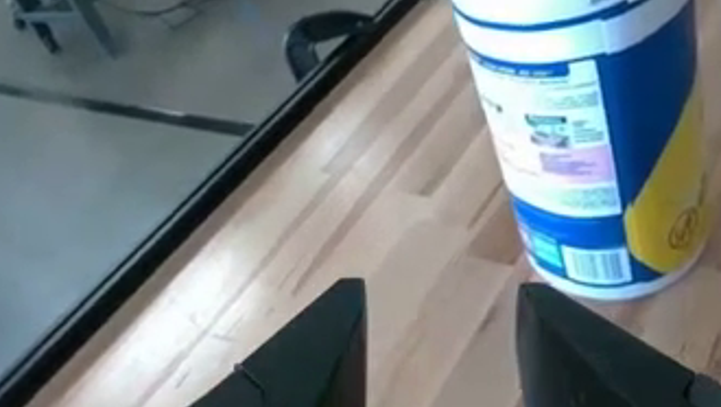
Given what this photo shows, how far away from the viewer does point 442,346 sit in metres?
0.435

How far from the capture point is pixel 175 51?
371.3 centimetres

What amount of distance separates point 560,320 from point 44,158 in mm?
3502

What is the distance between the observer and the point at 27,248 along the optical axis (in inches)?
107.32

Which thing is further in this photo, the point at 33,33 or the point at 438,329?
the point at 33,33

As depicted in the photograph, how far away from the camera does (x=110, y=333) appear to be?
0.545 meters

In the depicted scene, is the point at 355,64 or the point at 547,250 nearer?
the point at 547,250

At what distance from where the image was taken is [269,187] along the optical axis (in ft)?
2.054

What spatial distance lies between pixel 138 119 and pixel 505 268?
10.003 ft

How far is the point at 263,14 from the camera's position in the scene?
146.27 inches

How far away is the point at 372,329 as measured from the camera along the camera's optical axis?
0.464 meters

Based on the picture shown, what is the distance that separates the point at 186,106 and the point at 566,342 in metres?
3.260

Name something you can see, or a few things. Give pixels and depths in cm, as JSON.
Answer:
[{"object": "white-lidded canister", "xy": [591, 79], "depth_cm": 30.0}]

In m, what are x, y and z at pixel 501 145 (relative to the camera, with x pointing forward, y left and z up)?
(0.366, -0.073, 0.030)

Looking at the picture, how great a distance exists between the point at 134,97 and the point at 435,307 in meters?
3.252

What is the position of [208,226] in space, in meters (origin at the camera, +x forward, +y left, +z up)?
(0.608, 0.129, -0.020)

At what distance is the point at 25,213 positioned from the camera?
9.660ft

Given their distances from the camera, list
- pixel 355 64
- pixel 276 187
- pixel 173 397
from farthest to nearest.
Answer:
1. pixel 355 64
2. pixel 276 187
3. pixel 173 397
